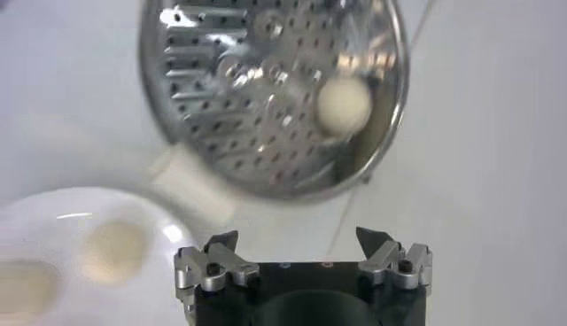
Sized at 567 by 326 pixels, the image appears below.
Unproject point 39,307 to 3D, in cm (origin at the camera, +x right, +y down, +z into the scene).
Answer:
(-32.4, 18.3, 38.0)

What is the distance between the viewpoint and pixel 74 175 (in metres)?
0.388

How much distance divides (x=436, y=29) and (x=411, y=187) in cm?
39.1

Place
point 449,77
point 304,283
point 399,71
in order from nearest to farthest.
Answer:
point 304,283
point 399,71
point 449,77

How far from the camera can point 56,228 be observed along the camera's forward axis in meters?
0.379

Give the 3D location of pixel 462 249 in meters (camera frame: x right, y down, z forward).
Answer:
(0.267, 0.122, 0.438)

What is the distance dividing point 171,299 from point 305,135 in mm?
317

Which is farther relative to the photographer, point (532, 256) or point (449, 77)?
point (449, 77)

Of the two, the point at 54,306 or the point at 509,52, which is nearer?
the point at 54,306

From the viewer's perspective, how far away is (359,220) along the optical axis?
1.787ft

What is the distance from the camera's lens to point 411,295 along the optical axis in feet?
0.475

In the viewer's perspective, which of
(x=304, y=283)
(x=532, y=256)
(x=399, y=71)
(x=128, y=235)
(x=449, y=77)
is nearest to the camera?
(x=304, y=283)

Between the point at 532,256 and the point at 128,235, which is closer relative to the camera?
the point at 128,235

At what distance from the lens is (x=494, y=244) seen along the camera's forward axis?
0.447 metres

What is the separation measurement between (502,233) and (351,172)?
0.292m

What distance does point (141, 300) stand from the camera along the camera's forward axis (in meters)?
0.428

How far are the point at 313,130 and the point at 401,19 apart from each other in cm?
16.7

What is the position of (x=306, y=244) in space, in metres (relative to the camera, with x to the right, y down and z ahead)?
(0.039, 0.145, 0.555)

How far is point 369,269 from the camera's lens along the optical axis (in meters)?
0.153

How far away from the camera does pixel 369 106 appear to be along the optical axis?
1.214ft

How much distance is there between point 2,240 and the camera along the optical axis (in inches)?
14.05

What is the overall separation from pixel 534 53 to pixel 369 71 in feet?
0.988

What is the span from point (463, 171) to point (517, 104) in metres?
0.134
